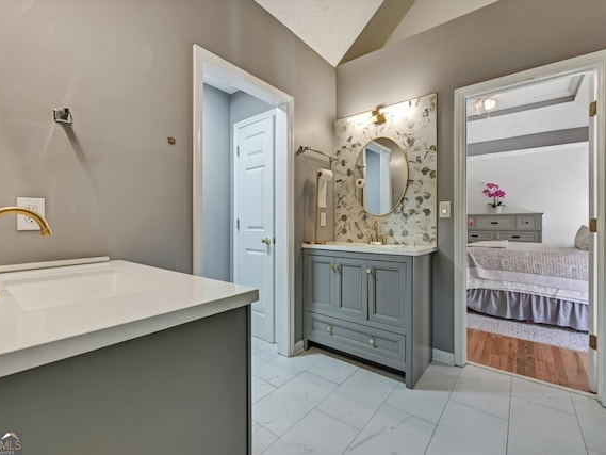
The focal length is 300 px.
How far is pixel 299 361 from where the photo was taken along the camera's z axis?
2.30 metres

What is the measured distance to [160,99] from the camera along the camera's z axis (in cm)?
156

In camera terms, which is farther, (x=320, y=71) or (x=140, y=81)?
(x=320, y=71)

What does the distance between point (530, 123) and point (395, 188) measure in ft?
13.2

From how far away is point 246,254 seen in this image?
279 centimetres

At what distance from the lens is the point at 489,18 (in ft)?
6.99

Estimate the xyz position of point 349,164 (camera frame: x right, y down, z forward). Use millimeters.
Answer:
(438, -596, 2830)

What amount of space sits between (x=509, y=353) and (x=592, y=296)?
0.86m

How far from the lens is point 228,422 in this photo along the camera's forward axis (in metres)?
0.77

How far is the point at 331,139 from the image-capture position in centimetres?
289

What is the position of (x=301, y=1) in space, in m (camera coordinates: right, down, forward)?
(-0.01, -1.76, 2.32)

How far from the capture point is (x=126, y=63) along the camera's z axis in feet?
4.69

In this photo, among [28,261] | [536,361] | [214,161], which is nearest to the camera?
[28,261]

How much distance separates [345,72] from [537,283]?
9.47 ft

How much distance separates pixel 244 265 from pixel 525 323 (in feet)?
9.71

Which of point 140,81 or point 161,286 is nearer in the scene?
point 161,286

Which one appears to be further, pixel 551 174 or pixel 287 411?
pixel 551 174

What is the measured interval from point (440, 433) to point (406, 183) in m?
1.70

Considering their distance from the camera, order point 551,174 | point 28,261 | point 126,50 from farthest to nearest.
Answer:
point 551,174 → point 126,50 → point 28,261

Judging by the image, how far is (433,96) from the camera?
2.33m

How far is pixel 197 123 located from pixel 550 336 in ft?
11.5

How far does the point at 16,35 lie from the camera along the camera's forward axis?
112cm

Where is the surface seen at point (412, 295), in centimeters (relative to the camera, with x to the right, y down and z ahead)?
(71, 44, 195)
